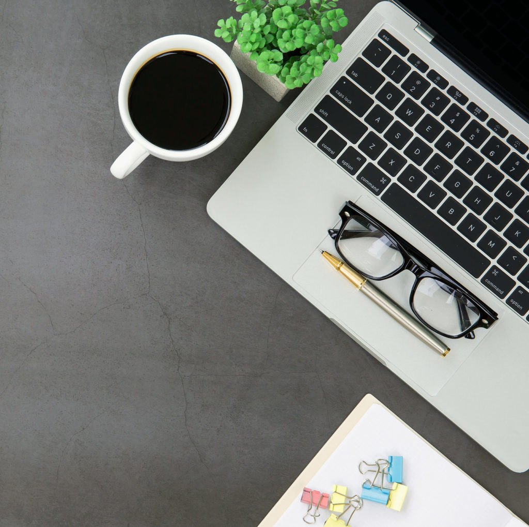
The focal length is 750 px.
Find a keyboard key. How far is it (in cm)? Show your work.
Location: (436, 230)
Endpoints: (386, 190), (483, 270)
Span in pixels = √((483 - 386)² + (270 - 190)²) = 126 px
Actual span ≈ 9.2 cm
Distance = focal length × actual span / span in pixels = 750 × 9.2 / 126 = 54.8 cm
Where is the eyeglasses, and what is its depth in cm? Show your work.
Location: (401, 257)
Endpoints: (339, 215), (488, 327)
Span in pixels = √((488 - 339)² + (327 - 215)²) = 186 px
Actual span ≈ 13.6 cm
Distance = focal length × actual span / span in pixels = 750 × 13.6 / 186 = 54.8 cm
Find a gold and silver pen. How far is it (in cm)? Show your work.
Location: (388, 304)
Endpoints: (322, 251), (446, 353)
Span in pixels = √((446 - 322)² + (353 - 251)²) = 161 px
Actual span ≈ 11.7 cm
Distance = focal length × actual span / span in pixels = 750 × 11.7 / 161 = 54.5 cm
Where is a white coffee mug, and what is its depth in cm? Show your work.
Location: (123, 101)
Endpoints: (118, 178), (215, 44)
Span in pixels = √((215 - 118)² + (178 - 44)²) = 165 px
Actual span ≈ 10.8 cm
Distance = focal length × actual span / span in pixels = 750 × 10.8 / 165 = 49.1 cm
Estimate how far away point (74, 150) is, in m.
0.57
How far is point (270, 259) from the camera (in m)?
0.55
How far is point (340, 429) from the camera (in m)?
0.57
